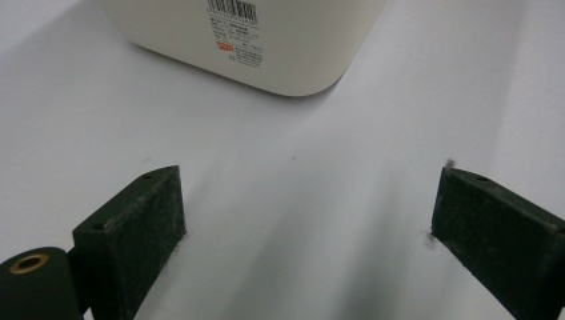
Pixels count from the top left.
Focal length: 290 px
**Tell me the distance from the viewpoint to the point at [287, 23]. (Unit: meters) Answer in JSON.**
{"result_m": 0.120}

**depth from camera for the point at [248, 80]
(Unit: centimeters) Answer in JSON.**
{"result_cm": 16.5}

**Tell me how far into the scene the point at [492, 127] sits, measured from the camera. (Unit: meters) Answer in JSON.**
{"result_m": 0.160}

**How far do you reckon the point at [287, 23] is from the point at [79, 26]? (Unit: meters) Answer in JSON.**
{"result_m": 0.200}

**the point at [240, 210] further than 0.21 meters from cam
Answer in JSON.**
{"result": false}

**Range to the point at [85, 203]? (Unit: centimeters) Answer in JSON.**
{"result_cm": 14.9}

